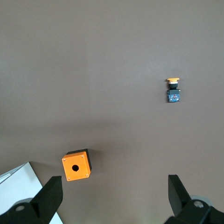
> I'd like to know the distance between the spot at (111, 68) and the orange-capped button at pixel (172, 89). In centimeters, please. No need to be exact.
Roughly 21 cm.
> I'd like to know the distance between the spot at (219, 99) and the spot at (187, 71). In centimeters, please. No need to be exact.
Roughly 15 cm.
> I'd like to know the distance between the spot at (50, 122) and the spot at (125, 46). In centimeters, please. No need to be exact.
Roughly 36 cm.
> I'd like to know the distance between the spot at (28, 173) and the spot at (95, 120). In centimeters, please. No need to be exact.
Roughly 28 cm.
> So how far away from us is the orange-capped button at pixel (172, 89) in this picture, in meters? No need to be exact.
Roughly 0.57 m.
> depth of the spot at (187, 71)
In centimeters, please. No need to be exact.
Roughly 58 cm.
